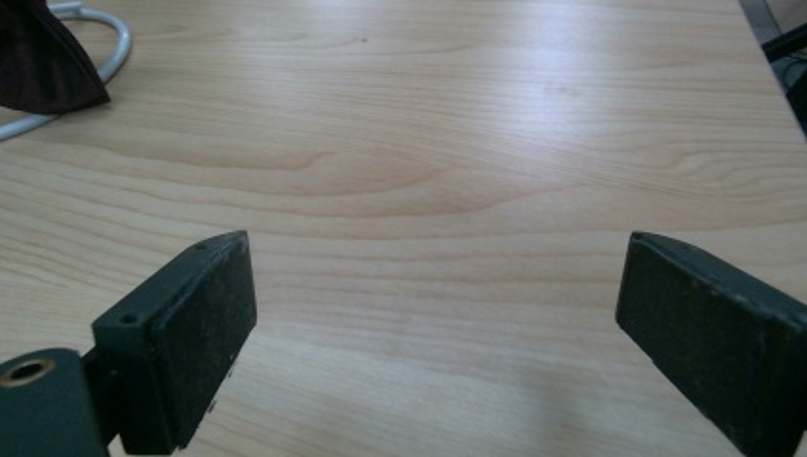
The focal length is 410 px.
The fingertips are 31 mm off the tabletop.
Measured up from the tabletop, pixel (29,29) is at 37 mm.
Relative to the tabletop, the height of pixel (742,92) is 0 mm.
